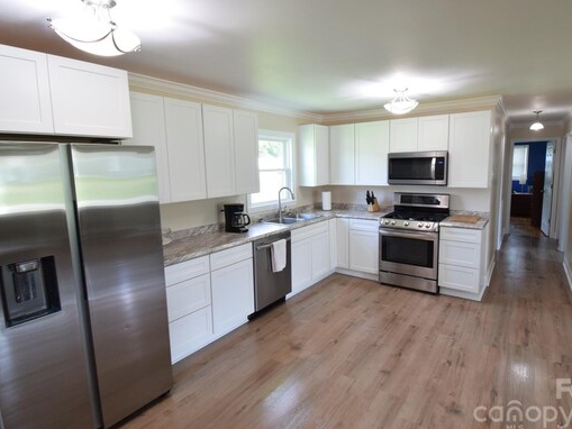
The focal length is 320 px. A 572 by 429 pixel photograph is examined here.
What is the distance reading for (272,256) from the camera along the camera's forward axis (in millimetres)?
3507

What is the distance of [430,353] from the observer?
8.87ft

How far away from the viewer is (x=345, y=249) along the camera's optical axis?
4.60 metres

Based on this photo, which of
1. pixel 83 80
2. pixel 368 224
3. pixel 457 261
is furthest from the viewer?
pixel 368 224

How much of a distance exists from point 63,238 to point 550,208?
8170 millimetres

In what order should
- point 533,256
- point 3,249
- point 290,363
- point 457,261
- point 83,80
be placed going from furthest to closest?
point 533,256
point 457,261
point 290,363
point 83,80
point 3,249

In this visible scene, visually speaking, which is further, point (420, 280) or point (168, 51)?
point (420, 280)

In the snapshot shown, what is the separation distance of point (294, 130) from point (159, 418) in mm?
3749

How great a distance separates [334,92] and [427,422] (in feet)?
10.1

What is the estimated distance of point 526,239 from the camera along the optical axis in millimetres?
6265

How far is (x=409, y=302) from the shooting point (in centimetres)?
370

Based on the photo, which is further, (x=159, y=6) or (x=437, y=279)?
(x=437, y=279)

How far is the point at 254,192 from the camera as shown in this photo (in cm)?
375

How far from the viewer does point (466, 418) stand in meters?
2.00

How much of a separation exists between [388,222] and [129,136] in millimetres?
3079

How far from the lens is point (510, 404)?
2073mm

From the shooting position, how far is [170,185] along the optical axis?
2.91 meters

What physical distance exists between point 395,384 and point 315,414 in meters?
0.66

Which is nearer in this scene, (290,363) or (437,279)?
(290,363)

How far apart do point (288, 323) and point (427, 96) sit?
304 centimetres

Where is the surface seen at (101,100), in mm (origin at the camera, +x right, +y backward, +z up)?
(-1185, -2167, 744)

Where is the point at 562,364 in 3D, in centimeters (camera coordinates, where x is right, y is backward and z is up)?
(222, -242, -120)

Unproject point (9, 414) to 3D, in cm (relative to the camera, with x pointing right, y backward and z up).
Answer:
(-136, -175, -100)
